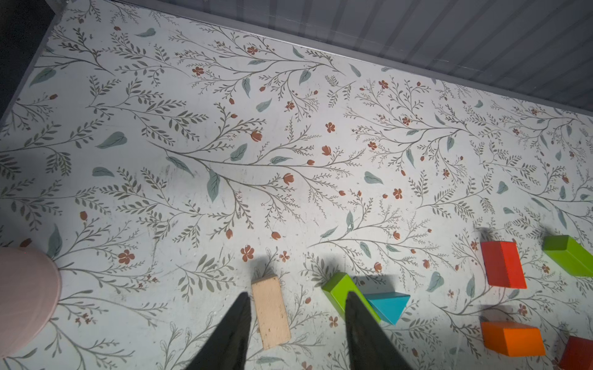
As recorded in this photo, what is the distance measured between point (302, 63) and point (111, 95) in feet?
0.905

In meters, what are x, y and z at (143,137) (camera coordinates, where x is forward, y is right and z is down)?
(0.260, -0.191, -0.055)

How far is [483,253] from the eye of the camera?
317 millimetres

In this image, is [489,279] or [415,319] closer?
[415,319]

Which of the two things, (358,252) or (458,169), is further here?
(458,169)

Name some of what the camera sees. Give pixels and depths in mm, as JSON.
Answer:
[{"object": "green block", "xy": [339, 288], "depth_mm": 230}, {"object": "teal wedge", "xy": [388, 305], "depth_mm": 237}, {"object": "tan block", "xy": [271, 312], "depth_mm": 211}]

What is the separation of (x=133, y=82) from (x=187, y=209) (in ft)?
0.598

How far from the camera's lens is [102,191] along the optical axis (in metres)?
0.233

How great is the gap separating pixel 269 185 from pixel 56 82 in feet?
0.948

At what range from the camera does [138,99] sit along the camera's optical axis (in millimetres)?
273

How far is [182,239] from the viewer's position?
236 mm

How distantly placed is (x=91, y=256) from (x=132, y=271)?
43mm

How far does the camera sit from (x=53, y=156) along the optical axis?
0.765 feet

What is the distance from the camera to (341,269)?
26.5 centimetres

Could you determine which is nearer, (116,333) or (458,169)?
(116,333)

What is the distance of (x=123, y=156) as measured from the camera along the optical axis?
248 millimetres

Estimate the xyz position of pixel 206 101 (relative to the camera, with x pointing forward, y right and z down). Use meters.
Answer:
(0.293, -0.127, -0.110)

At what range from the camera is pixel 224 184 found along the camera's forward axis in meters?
0.264
